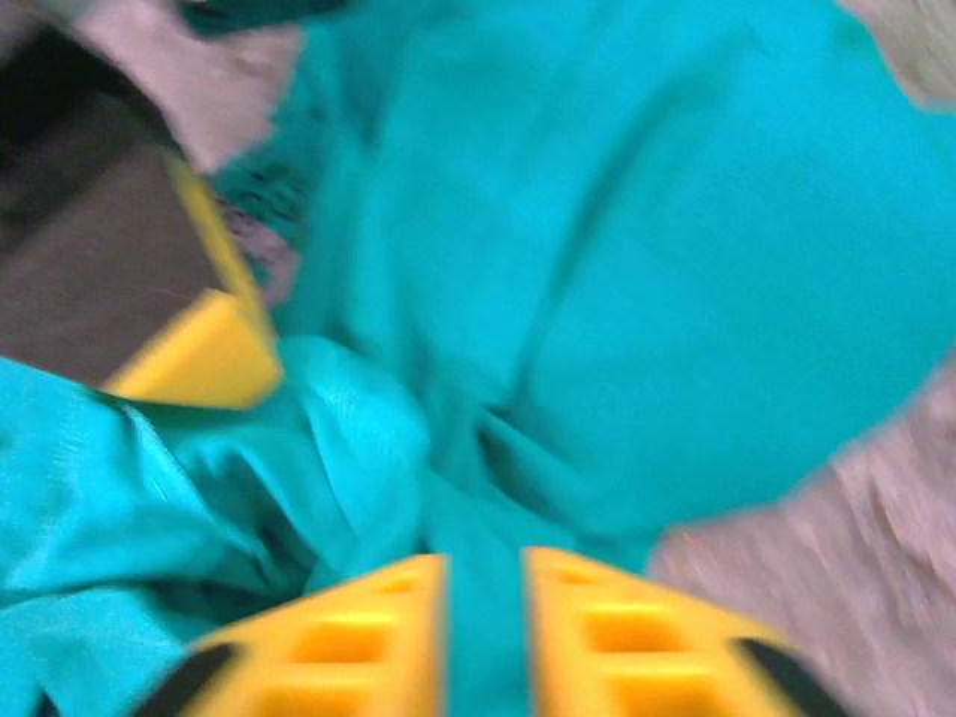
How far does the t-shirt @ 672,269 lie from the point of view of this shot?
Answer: ~0.203 m
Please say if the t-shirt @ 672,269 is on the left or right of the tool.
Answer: right
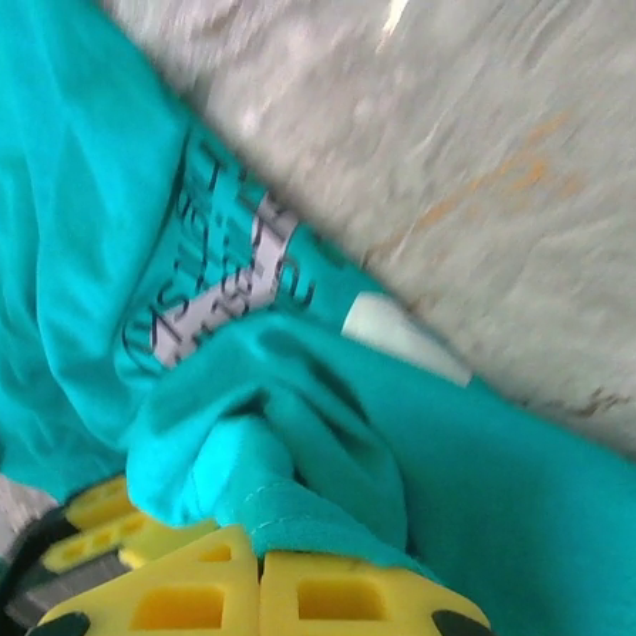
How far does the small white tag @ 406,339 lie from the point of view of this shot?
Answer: ~0.132 m
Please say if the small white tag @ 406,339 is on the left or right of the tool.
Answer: right
